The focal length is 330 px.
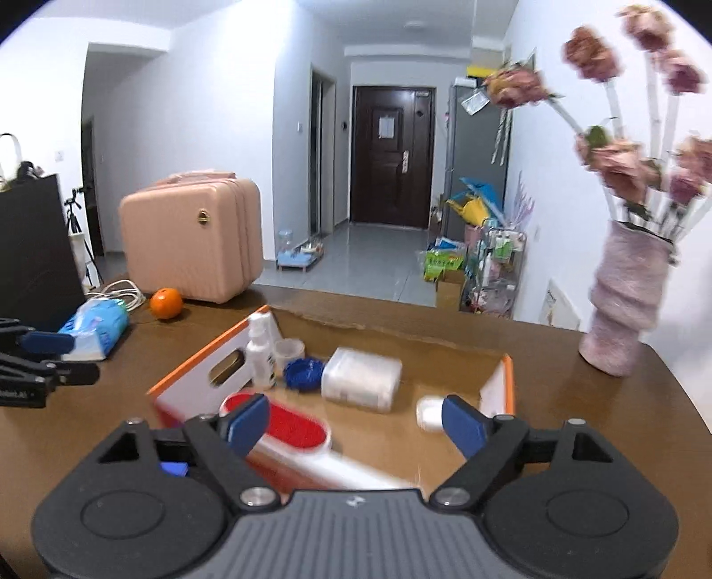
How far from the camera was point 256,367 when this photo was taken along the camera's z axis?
1.222ft

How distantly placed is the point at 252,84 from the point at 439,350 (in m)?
2.857

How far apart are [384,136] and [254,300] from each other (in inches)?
169.18

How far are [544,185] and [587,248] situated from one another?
718mm

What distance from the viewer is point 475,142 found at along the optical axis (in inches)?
94.75

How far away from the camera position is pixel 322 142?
3.473m

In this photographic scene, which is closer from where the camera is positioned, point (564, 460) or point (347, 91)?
point (564, 460)

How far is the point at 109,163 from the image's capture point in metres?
2.758

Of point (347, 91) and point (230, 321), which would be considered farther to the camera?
point (347, 91)

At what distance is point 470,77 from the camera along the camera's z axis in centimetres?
225.0

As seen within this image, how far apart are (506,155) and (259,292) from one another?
263.5 centimetres

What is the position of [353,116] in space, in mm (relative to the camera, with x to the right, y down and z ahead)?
(-70, -2861, 4005)

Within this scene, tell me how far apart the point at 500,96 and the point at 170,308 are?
59.3cm

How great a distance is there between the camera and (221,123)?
92.81 inches

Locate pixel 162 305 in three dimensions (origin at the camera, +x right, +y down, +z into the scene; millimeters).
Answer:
(-348, -27, 517)

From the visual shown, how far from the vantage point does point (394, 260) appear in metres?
3.291

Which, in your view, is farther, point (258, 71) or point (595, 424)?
point (258, 71)

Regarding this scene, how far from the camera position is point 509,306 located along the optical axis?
1.951m

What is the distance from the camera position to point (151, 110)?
2383 millimetres

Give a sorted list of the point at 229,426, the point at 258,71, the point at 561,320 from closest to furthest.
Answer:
1. the point at 229,426
2. the point at 561,320
3. the point at 258,71

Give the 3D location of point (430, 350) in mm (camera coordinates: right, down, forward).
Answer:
(84, 35, 382)

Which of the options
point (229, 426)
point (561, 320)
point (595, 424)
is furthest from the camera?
point (561, 320)

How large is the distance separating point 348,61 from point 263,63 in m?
2.153
